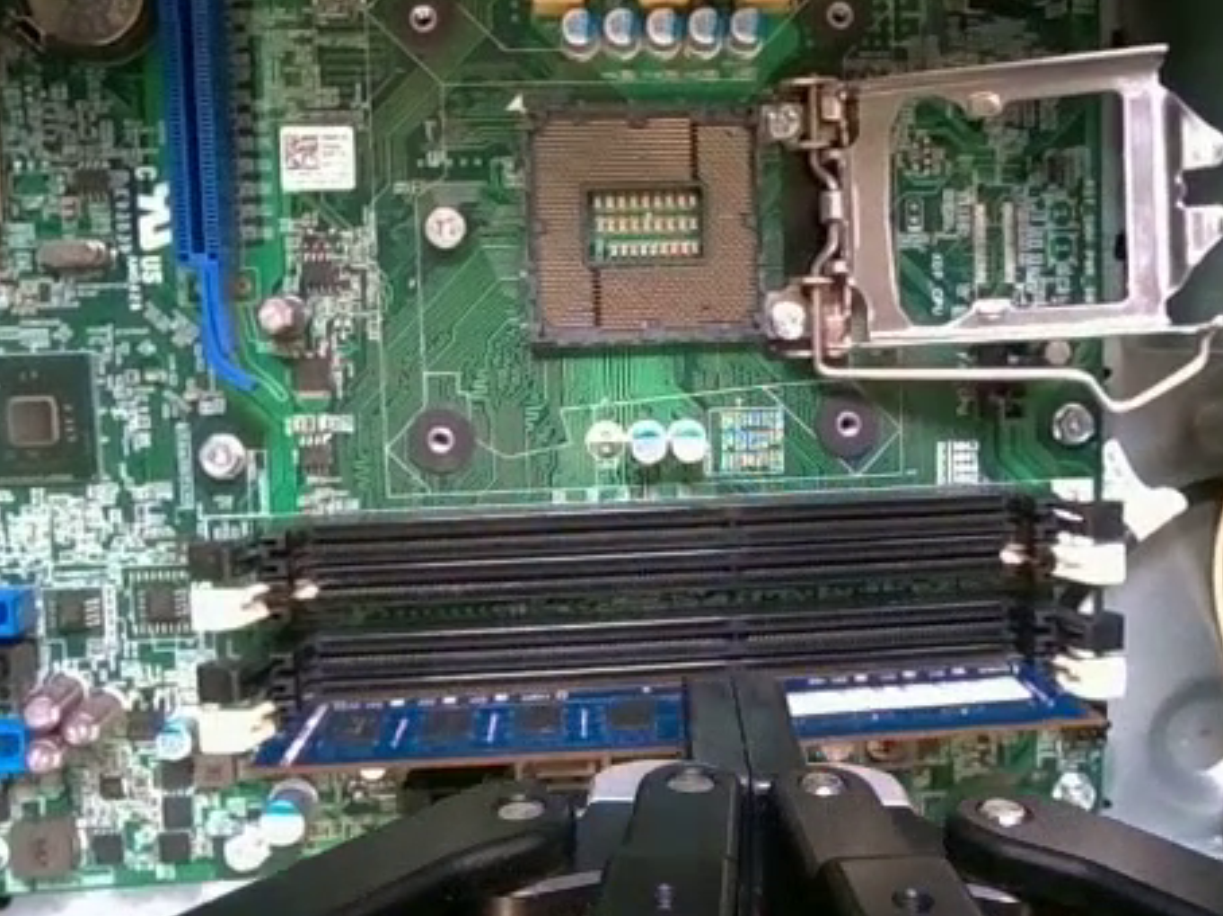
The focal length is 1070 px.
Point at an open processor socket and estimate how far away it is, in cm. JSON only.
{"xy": [647, 227], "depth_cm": 19.4}
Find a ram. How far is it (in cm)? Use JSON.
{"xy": [523, 720], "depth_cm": 18.0}
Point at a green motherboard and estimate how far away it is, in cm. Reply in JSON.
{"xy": [443, 381], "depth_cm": 19.4}
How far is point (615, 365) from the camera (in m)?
0.196
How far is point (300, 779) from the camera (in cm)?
19.2
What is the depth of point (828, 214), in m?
0.189
